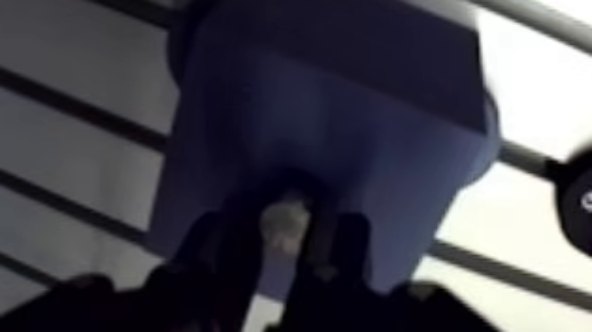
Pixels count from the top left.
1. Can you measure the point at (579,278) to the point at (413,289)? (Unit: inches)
about 6.7 inches
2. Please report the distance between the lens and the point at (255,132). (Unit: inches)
about 6.9 inches
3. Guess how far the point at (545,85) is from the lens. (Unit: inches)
about 9.1 inches
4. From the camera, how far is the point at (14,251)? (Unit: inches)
about 12.8 inches
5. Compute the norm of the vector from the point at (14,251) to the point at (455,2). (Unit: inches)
about 9.1 inches
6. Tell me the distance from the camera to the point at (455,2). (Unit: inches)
about 8.8 inches
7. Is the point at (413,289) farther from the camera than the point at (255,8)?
no
